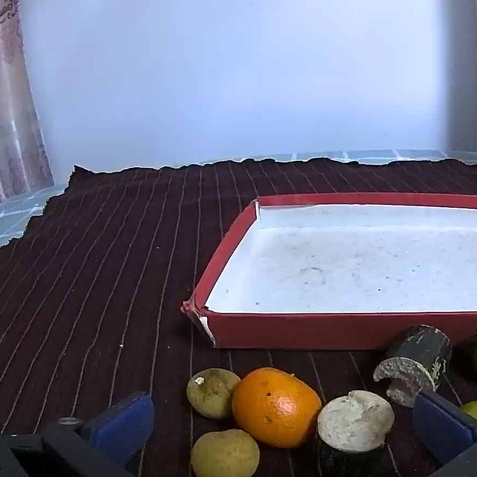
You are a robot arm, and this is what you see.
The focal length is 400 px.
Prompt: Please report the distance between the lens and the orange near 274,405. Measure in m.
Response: Depth: 0.169 metres.

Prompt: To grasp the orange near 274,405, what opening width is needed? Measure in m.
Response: Roughly 0.039 metres.

